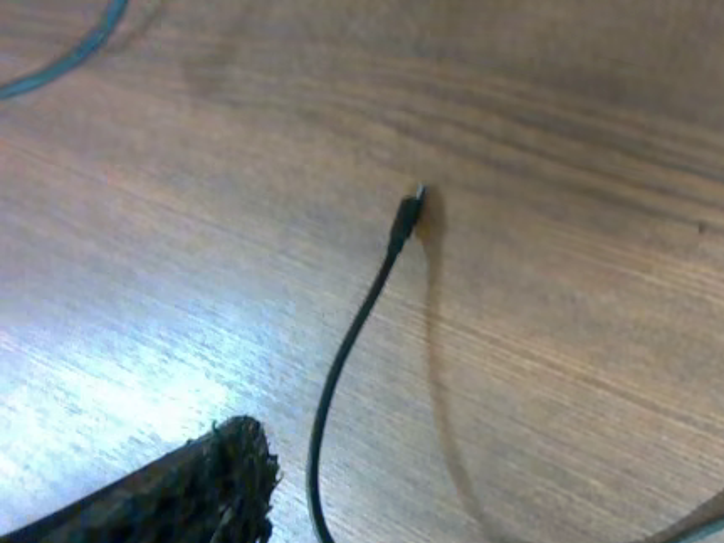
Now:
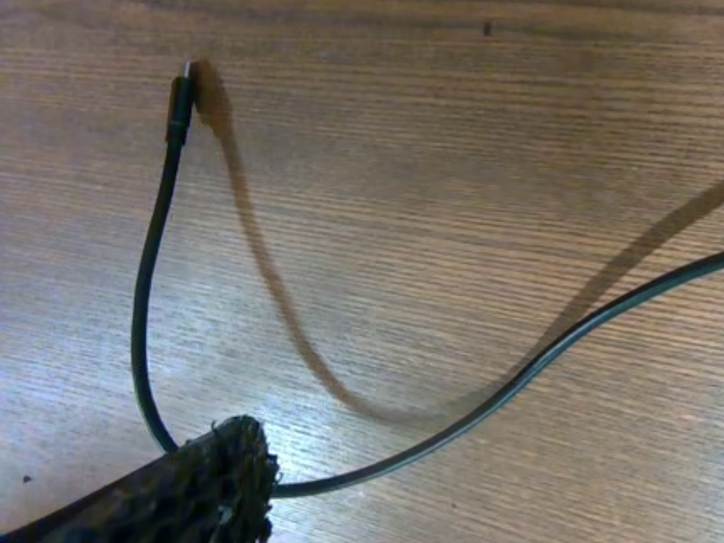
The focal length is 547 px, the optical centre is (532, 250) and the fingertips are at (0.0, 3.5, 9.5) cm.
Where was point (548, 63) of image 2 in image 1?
out of view
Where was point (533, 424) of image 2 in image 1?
out of view
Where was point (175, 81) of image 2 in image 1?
[405, 199]
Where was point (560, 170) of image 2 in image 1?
out of view
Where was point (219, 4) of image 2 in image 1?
[462, 146]
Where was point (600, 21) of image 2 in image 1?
out of view
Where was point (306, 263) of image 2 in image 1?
[477, 382]
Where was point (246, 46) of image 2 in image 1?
[476, 186]
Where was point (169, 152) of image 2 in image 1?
[387, 257]
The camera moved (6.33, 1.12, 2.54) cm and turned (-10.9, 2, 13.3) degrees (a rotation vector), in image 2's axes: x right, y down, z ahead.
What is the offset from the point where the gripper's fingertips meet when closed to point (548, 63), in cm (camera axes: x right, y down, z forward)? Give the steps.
Same point in image 1: out of view, so can't triangulate
Estimated depth: about 17.1 cm
Right of the camera = (x - centre x) * depth / focal length = (548 - 532) * 17.1 / 547 = 0.5 cm
Down from the camera = (y - centre y) * depth / focal length = (63 - 250) * 17.1 / 547 = -5.8 cm
From the fingertips = (right, down, depth) - fingertips = (0.5, -5.8, 17.1) - (0.0, 3.5, 9.5) = (0.5, -9.3, 7.6) cm
Between the fingers? no
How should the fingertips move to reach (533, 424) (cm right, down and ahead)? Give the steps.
Same point in image 1: out of view, so can't triangulate
Estimated depth: about 18.7 cm
Right of the camera = (x - centre x) * depth / focal length = (533 - 532) * 18.7 / 547 = 0.0 cm
Down from the camera = (y - centre y) * depth / focal length = (424 - 250) * 18.7 / 547 = 5.9 cm
From the fingertips = (right, down, depth) - fingertips = (0.0, 5.9, 18.7) - (0.0, 3.5, 9.5) = (0.0, 2.4, 9.2) cm
Between the fingers? no
